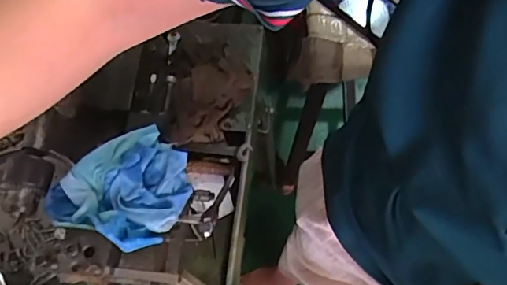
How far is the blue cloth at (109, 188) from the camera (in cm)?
43.2
